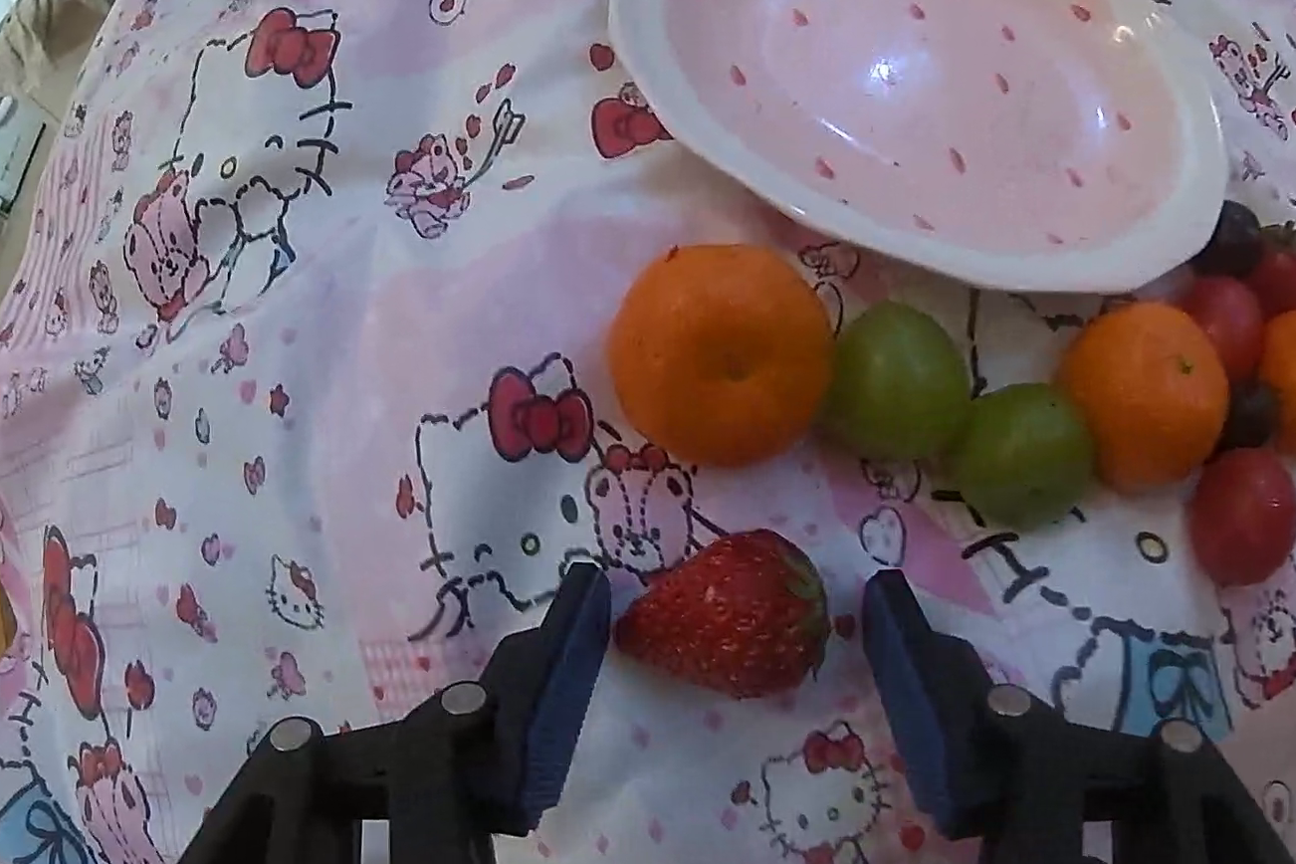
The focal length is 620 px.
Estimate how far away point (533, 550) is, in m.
0.12
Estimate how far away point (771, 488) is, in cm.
13.0
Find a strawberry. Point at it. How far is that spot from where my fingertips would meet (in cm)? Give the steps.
Where the fingertips would meet: at (732, 585), depth ≈ 13.1 cm
Strawberry: at (726, 614), depth ≈ 10.0 cm
Forward = object depth - fingertip depth = 10.0 - 13.1 = -3.1 cm
Right of the fingertips ≈ -0.1 cm
Down from the fingertips ≈ -0.3 cm
Straight-line distance = √(forward² + right² + down²) = √((-3.1)² + (-0.1)² + (-0.3)²) = 3.1 cm
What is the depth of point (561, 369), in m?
0.13
